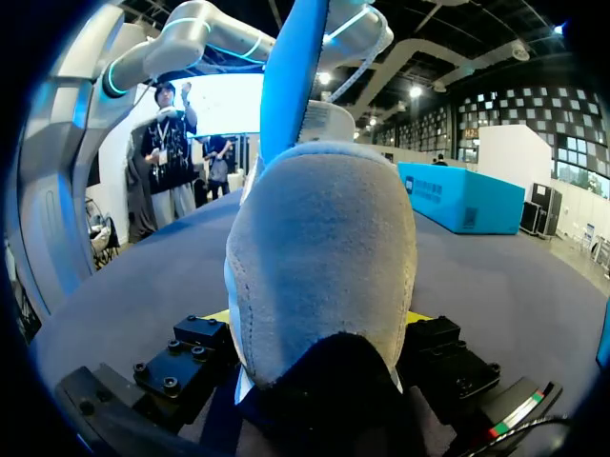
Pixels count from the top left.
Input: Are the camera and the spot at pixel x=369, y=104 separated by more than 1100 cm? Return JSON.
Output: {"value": false}
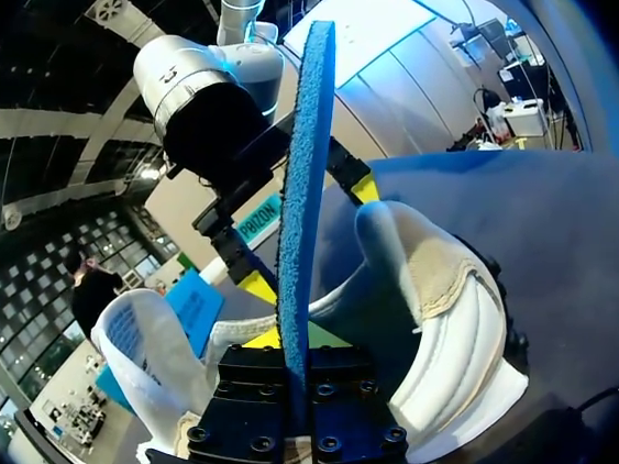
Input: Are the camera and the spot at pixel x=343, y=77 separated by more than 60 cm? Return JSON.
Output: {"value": true}
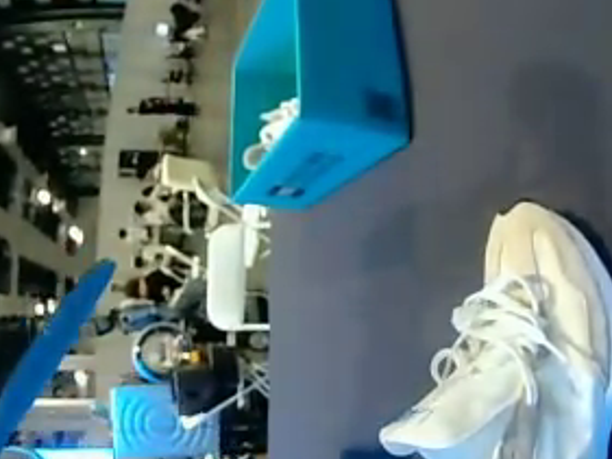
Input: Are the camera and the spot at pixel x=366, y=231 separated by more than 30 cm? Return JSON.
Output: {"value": true}
